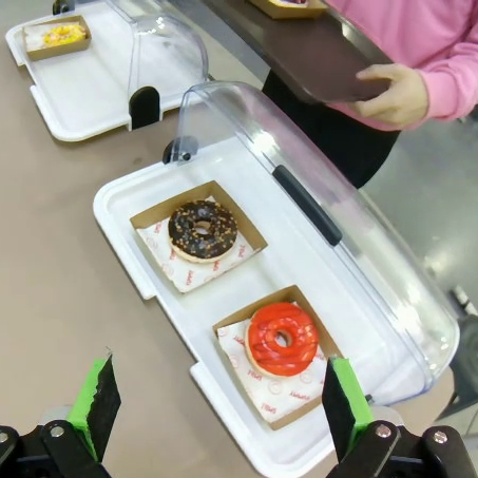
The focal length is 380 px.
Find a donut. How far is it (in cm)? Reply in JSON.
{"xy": [279, 321], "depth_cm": 45.5}
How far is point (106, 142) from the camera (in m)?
0.59
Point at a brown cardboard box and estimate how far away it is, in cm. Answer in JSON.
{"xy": [290, 294], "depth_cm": 48.6}
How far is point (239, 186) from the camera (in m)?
0.59
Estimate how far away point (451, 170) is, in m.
2.16
